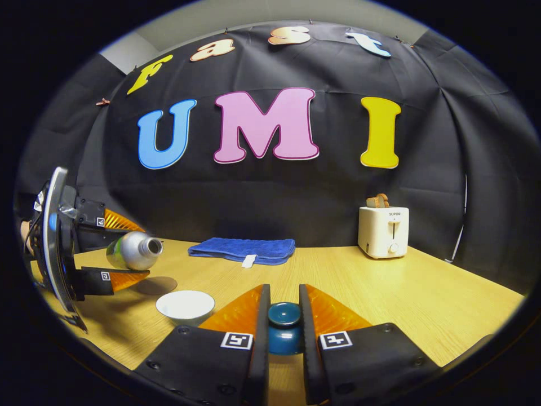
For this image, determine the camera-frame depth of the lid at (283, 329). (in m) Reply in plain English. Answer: 0.083 meters.
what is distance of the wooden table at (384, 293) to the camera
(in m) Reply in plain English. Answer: 0.248 meters, roughly.
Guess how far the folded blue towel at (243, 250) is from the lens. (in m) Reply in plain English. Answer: Around 0.584 meters.
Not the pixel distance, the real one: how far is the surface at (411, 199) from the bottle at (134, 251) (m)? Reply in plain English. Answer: Somewhere around 0.789 meters.
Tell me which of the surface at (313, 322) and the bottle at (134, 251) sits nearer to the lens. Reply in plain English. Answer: It's the surface at (313, 322).
